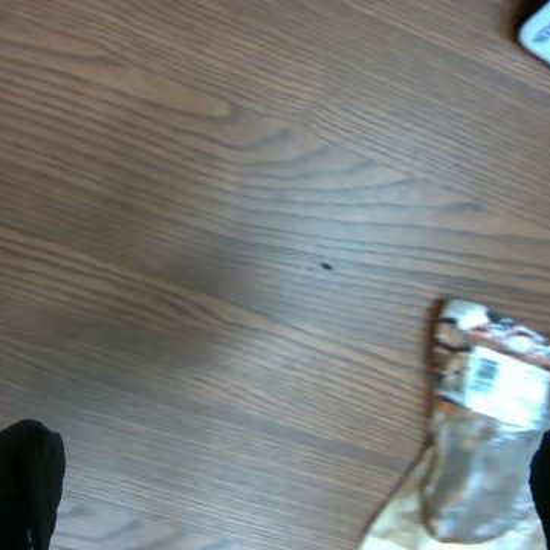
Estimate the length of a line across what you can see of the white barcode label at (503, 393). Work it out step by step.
Actual size ≈ 4.6 cm
Endpoints: (495, 417), (517, 360)
Size in pixels = √((517 − 495)² + (417 − 360)²) = 61 px
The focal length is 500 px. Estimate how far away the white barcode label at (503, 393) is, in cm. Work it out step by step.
Depth = focal length × actual size / size in pixels = 500 × 4.6 / 61 = 37.7 cm
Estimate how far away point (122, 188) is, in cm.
31.7
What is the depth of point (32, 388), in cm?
32.1
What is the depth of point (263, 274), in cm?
33.5
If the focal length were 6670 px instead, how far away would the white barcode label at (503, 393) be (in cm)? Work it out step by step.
Depth = focal length × actual size / size in pixels = 6670 × 4.6 / 61 = 503.0 cm
